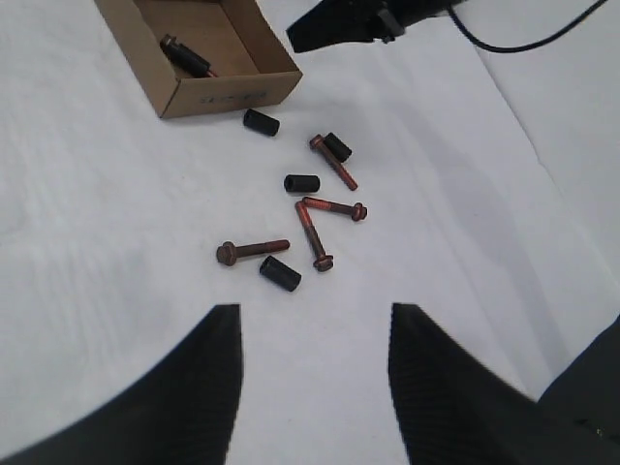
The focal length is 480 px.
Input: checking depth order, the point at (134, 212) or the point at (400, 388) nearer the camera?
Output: Of the point at (134, 212) and the point at (400, 388), the one in front from the camera's view is the point at (400, 388).
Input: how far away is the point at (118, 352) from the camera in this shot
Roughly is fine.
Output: The estimated depth of the point at (118, 352) from the camera is 32 centimetres.
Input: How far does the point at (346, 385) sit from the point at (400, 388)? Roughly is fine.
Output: The 3D distance between the point at (400, 388) and the point at (346, 385) comes to 31 centimetres.
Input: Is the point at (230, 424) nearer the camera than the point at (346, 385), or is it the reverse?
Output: The point at (230, 424) and the point at (346, 385) differ in depth, and the closer of them is the point at (230, 424).
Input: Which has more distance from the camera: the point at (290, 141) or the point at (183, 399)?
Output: Of the point at (183, 399) and the point at (290, 141), the camera is farther from the point at (290, 141).
